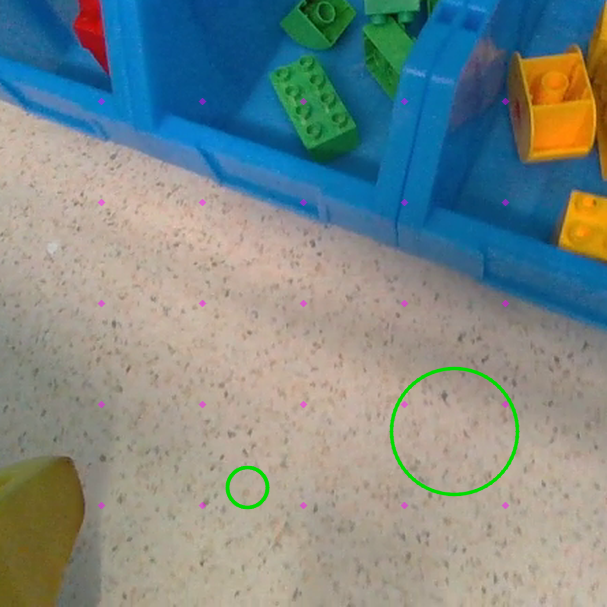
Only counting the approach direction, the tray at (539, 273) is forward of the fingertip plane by 0.140m.
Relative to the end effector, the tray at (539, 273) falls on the right.
